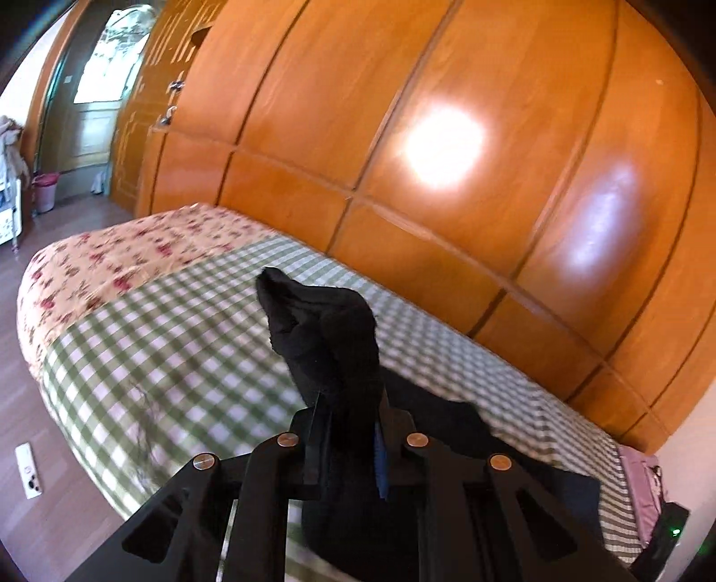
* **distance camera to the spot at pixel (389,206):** 22.0 inches
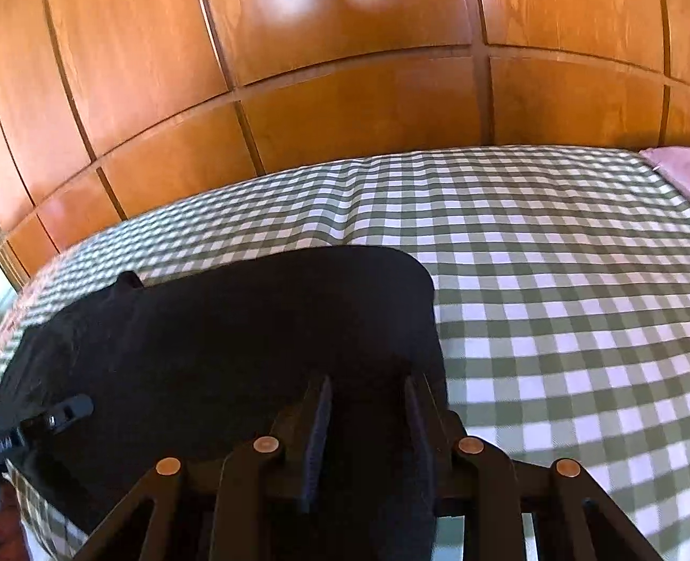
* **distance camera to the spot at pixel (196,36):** 15.1 inches
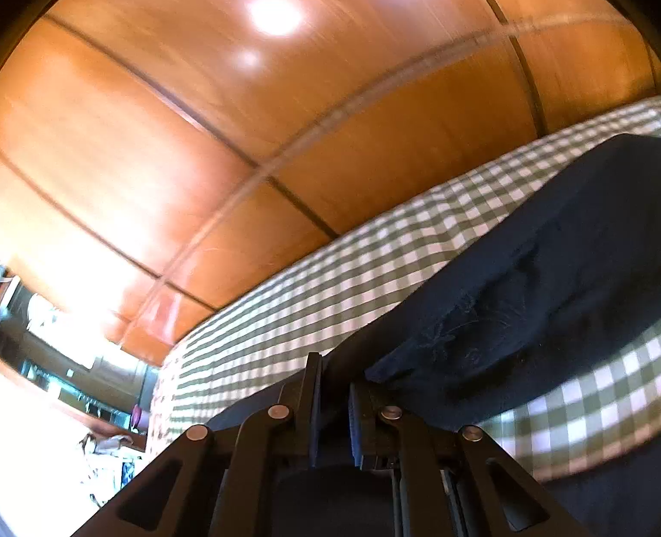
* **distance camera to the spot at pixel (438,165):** 13.1 inches
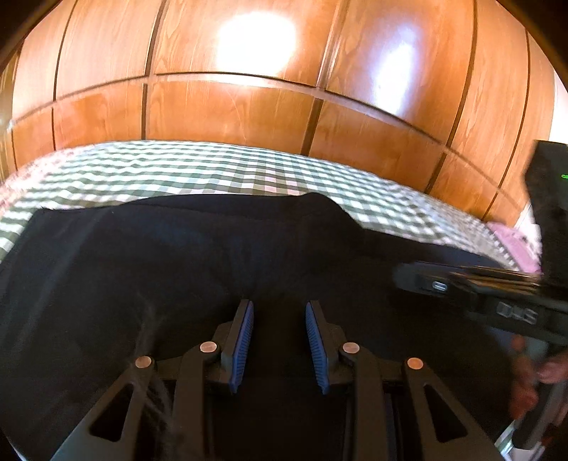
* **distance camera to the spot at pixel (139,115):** 14.3 inches
